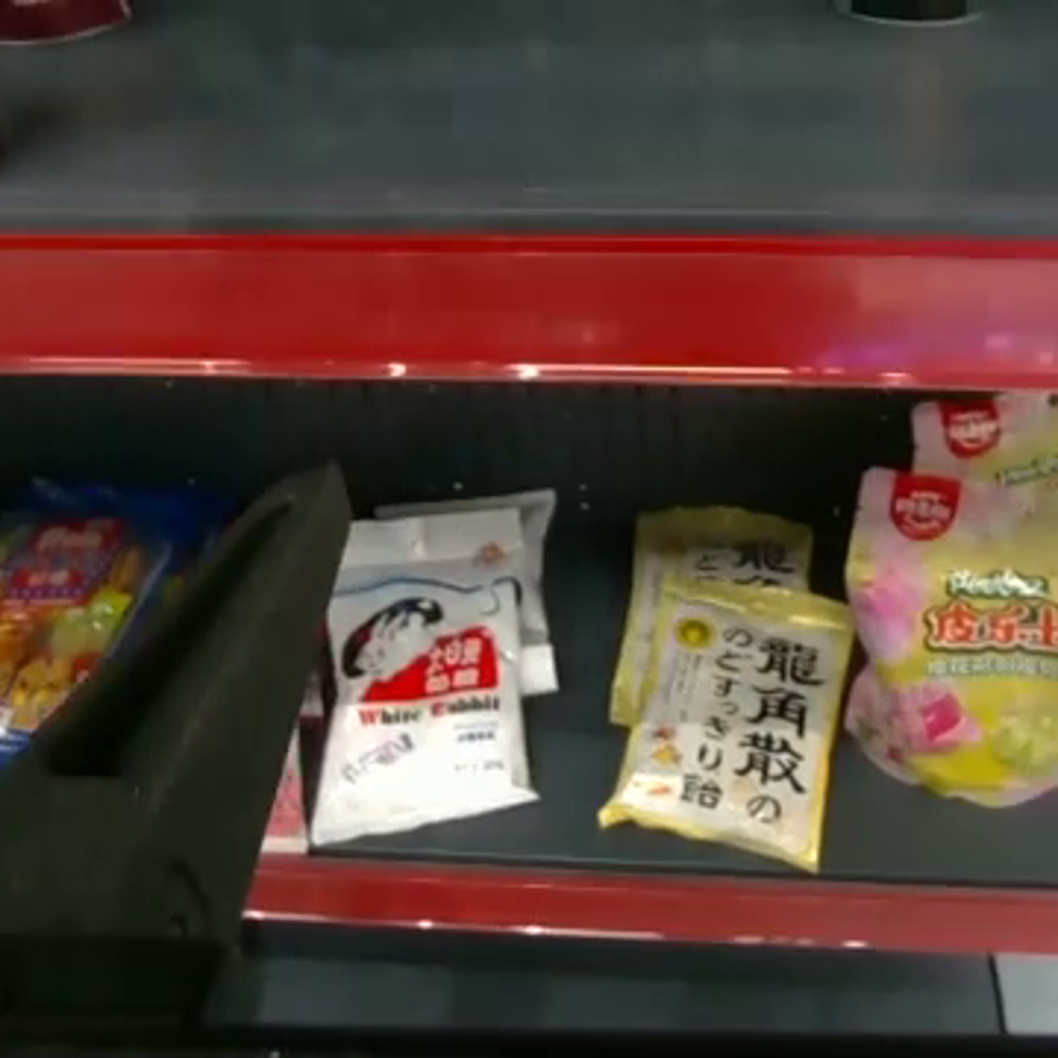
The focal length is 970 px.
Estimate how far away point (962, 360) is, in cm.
26.1
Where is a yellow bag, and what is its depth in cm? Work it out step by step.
Position in the image: (721, 783)
Opposite edges: (644, 696), (833, 737)
Size in pixels = sqrt((833 - 644)**2 + (737 - 696)**2) = 193 px
Real size ~ 12.2 cm
Depth = focal length * real size / size in pixels = 970 * 12.2 / 193 = 61.3 cm
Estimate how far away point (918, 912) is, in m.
0.571
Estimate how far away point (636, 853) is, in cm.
57.9
